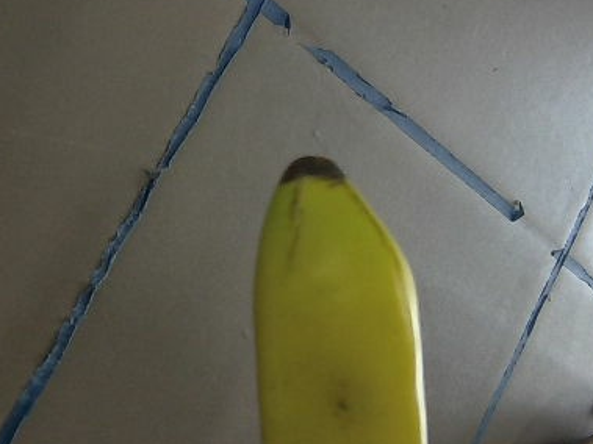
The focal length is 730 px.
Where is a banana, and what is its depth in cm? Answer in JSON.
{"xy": [335, 294], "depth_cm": 13.3}
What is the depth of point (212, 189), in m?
0.394
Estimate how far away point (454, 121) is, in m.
0.506
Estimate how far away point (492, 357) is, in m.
0.593
